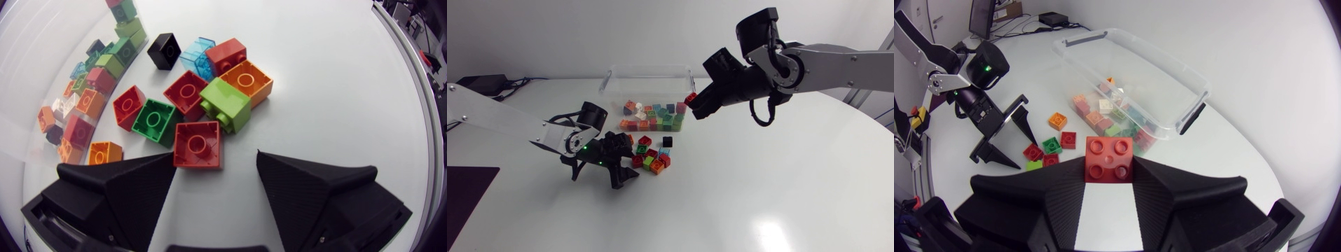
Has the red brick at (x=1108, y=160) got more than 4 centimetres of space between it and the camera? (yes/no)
Yes
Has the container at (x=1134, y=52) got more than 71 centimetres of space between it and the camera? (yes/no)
No
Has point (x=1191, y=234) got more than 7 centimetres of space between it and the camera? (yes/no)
No
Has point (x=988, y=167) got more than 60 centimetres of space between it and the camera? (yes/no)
No
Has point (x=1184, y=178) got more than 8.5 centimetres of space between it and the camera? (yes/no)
No
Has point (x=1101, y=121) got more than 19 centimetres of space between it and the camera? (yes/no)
Yes
